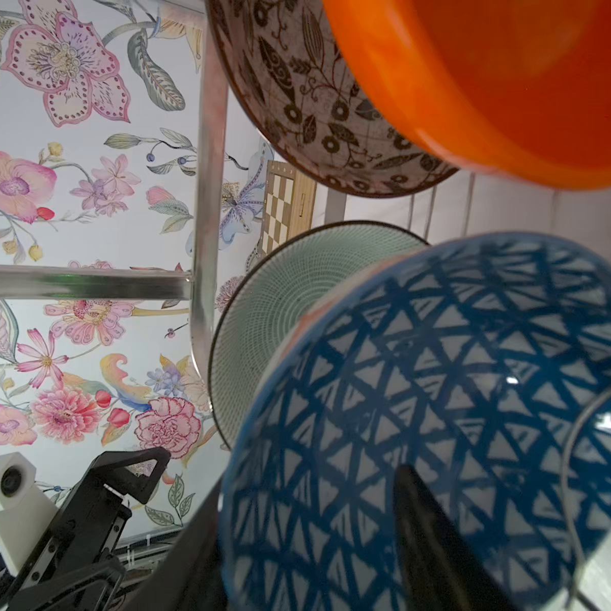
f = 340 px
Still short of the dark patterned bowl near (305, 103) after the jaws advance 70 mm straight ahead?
Yes.
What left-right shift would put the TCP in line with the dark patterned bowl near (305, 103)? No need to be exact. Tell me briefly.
Estimate: 6 mm to the left.
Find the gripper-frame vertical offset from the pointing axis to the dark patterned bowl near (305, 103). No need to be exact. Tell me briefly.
Nudge it 91 mm up.
